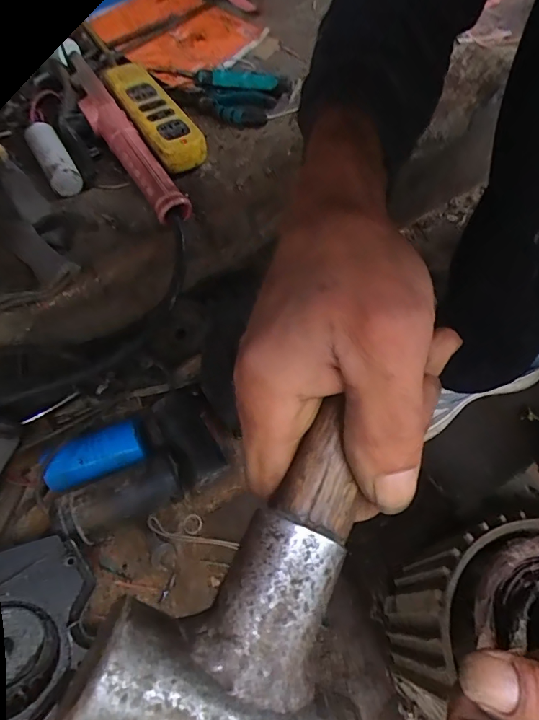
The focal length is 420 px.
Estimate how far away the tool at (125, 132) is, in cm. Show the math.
Edge pixels: (69, 57), (187, 218)
Physical size parallel to the image plane ≈ 23.7 cm
Size in pixels = √((187 - 69)² + (218 - 57)²) = 200 px
Depth = focal length × physical size / size in pixels = 420 × 23.7 / 200 = 49.8 cm
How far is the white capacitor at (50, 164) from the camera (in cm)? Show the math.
Edge pixels: (33, 122), (74, 196)
Physical size parallel to the image plane ≈ 9.8 cm
Size in pixels = √((74 - 33)² + (196 - 122)²) = 85 px
Depth = focal length × physical size / size in pixels = 420 × 9.8 / 85 = 48.4 cm
